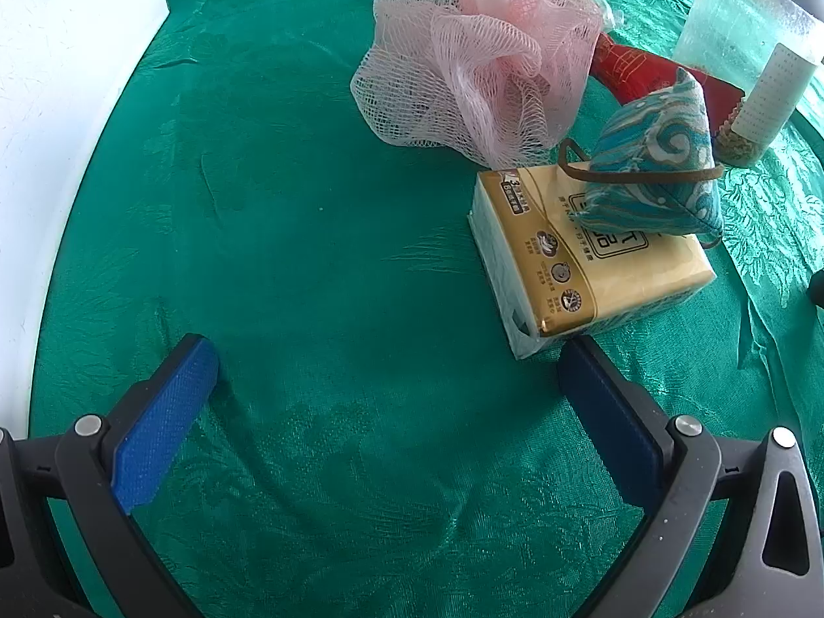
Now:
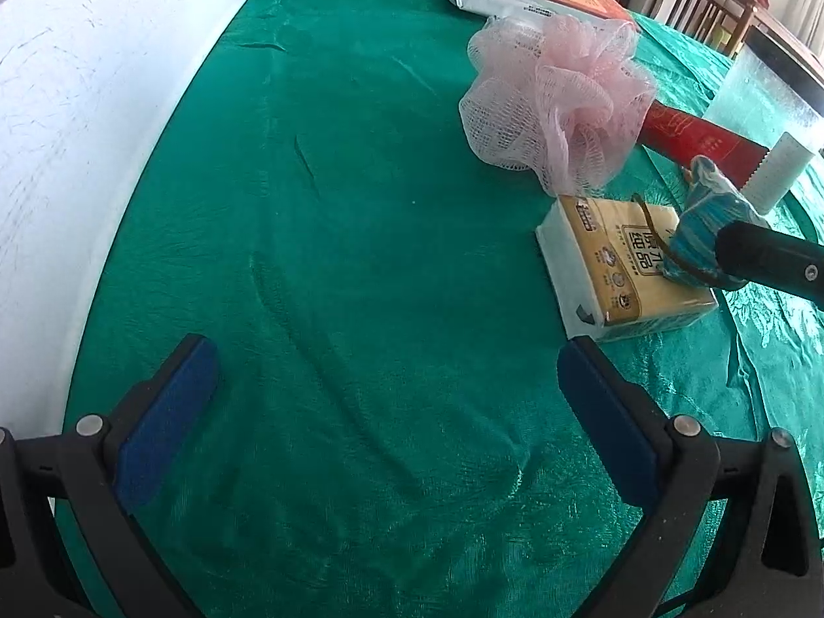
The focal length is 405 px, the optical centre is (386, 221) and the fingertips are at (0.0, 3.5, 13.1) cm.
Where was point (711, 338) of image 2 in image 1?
[715, 311]
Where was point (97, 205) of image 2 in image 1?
[19, 278]
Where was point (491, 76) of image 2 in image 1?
[388, 42]
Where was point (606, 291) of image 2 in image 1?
[541, 292]
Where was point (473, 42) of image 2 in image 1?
[376, 5]
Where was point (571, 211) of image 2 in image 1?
[494, 192]
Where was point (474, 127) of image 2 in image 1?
[370, 107]
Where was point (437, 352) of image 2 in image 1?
[348, 387]
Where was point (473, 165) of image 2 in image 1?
[389, 150]
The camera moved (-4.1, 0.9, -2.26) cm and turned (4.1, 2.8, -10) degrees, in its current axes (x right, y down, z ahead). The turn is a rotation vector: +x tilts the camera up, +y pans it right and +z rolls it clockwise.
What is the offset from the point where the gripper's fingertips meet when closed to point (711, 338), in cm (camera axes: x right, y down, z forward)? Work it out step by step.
Same point in image 1: (715, 311)
Lens distortion: noticeable, but triangulation still works here
Without the rotation = (715, 311) rotated by (-4.1, -2.8, 10) degrees = (668, 392)
Parallax in y = 392 − 338 = 54 px
Pixels from centre = 392 − 221 = 171 px
Depth = (focal length × move down − pixels from centre × move ahead) / parallax = (405 × 0.9 − 171 × (-2.26)) / 54 = (364.5 − (-386.46)) / 54 = 750.96 / 54 = 13.9 cm
Right of the camera ≈ 15.3 cm
Down from the camera ≈ 5.5 cm
Offset = (right, down, depth) − fingertips = (15.3, 5.5, 13.9) − (0.0, 3.5, 13.1) = (15.3, 2.0, 0.8) cm
Is that point where the fingertips would close? no
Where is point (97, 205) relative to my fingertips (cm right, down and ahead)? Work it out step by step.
Same point in image 1: (19, 278)
Lens distortion: too large to triangulate
Depth by eye ≈ 11.7 cm
Right of the camera ≈ -10.3 cm
Down from the camera ≈ -0.6 cm
Offset = (right, down, depth) − fingertips = (-10.3, -0.6, 11.7) − (0.0, 3.5, 13.1) = (-10.3, -4.1, -1.4) cm
Is that point where the fingertips would close? no
